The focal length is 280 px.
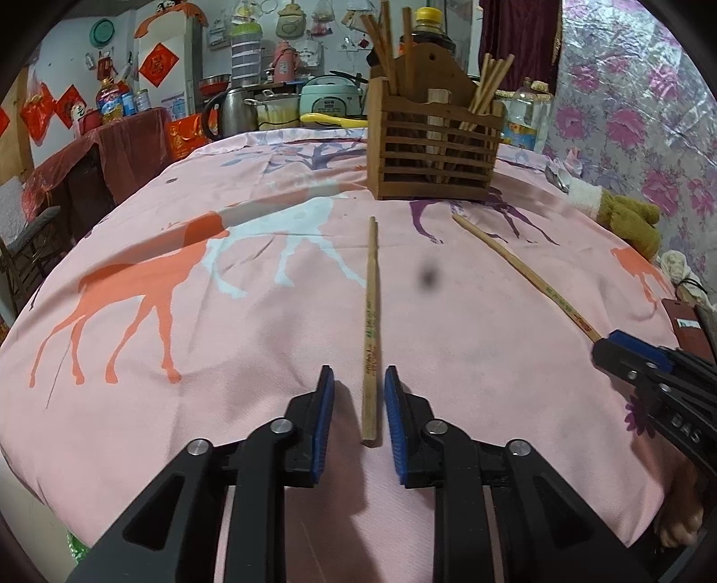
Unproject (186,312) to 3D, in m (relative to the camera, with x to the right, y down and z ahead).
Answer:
(-0.112, 0.004, 0.153)

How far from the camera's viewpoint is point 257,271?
0.18 metres

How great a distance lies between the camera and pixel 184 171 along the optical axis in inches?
15.46

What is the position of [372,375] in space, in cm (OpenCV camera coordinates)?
(0.6, 3.4, 12.9)

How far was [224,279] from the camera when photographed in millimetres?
178

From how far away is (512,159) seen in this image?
1.836 ft

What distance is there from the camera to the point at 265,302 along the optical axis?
16.2cm

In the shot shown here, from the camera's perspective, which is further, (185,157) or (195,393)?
(185,157)

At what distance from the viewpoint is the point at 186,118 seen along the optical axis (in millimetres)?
1337

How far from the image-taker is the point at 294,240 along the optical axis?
0.705ft

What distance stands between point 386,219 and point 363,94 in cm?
86.0

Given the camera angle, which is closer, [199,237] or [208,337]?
[208,337]

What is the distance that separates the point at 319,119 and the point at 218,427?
85.4 centimetres

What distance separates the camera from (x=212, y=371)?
0.12 m

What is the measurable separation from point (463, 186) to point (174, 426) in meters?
0.34

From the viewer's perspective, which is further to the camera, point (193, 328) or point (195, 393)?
point (193, 328)

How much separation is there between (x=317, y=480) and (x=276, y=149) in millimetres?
545

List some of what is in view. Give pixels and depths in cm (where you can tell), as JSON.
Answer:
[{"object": "dark cloth-covered stand", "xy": [90, 162]}, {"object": "slatted wooden utensil holder", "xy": [433, 148], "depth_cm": 25.1}]
